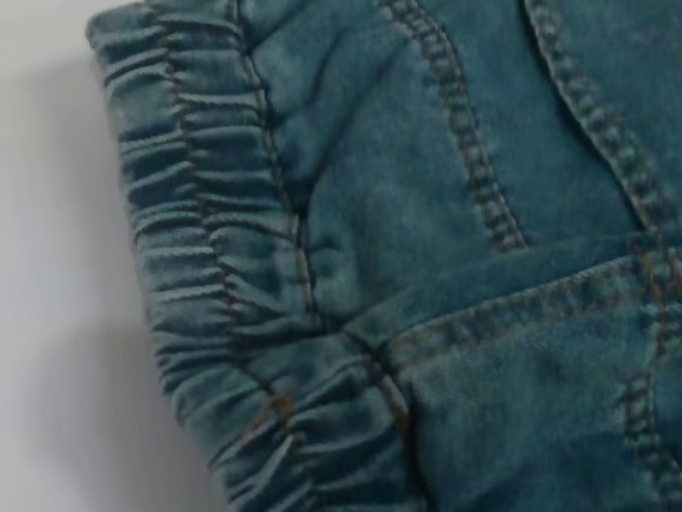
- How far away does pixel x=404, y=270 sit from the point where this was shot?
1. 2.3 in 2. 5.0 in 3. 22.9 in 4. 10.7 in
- 4
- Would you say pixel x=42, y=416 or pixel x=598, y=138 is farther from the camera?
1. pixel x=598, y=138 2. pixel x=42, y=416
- 1
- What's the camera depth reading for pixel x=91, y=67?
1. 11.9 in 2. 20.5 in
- 1
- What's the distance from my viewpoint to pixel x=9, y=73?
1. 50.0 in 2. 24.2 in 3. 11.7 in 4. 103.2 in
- 3
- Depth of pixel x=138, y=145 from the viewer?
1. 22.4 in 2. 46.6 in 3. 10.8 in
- 3
